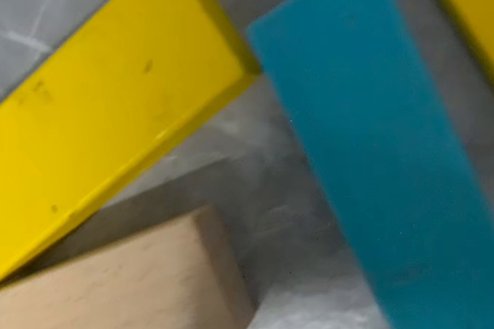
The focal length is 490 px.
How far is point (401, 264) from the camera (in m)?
0.10
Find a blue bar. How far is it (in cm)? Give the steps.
Location: (336, 49)
Edge pixels: (340, 225), (470, 165)
Apparent span = sqrt((470 - 340)**2 + (225 - 165)**2) = 143 px
Real span ~ 2.8 cm
Distance from the camera = focal length * real span / apparent span = 490 * 2.8 / 143 = 9.6 cm
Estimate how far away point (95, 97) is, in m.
0.11
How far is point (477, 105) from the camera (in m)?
0.11
